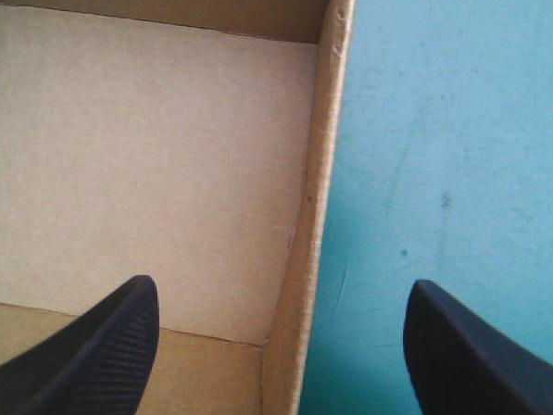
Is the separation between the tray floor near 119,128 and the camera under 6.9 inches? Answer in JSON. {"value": false}
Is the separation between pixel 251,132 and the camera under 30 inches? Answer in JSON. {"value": true}
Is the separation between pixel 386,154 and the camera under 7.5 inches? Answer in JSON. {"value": false}
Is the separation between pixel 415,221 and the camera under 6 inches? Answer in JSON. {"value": false}
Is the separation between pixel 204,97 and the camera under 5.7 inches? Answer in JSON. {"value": false}
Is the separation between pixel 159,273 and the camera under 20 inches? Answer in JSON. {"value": true}
